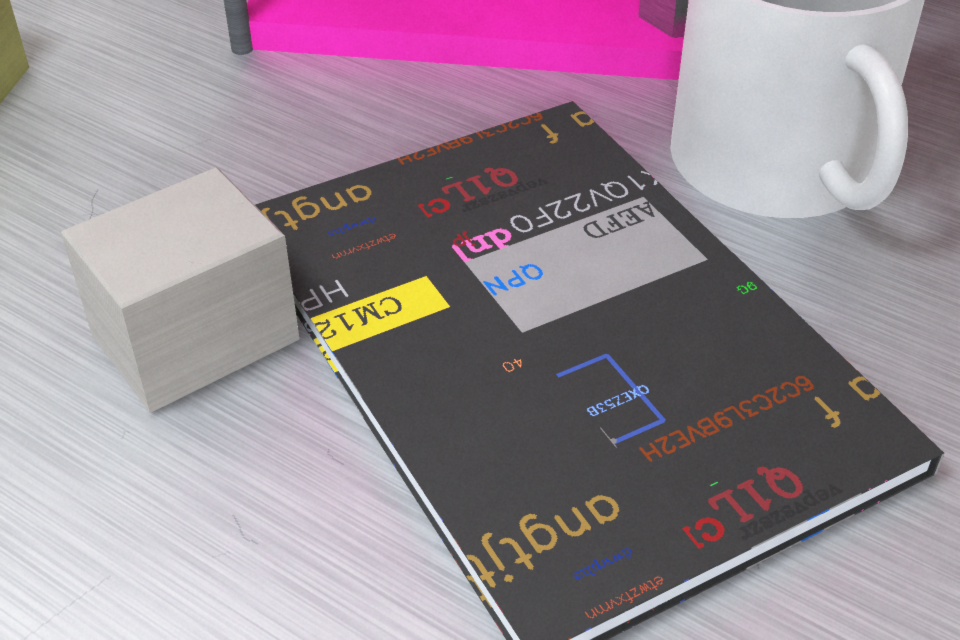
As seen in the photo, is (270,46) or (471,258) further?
(270,46)

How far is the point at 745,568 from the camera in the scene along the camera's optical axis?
380 millimetres

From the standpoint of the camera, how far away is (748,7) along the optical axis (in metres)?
0.446

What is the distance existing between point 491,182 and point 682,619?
19.8cm

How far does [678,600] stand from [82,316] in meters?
0.235

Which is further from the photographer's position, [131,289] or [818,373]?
[818,373]

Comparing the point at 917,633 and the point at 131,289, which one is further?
the point at 131,289

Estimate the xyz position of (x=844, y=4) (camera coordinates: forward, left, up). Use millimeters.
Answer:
(515, -148, 128)

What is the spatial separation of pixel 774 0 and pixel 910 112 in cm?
8.2

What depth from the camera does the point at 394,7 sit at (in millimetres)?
585

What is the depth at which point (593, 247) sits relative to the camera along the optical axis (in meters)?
0.469

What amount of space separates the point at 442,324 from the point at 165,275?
9.6 cm

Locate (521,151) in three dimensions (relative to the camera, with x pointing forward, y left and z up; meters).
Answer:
(0.512, -0.017, 0.068)

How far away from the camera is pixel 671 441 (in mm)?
402

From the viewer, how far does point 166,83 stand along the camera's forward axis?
1.862 feet

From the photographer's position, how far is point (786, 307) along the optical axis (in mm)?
446

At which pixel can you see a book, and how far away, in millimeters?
[581, 375], 423 millimeters

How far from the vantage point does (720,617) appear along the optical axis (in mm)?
369
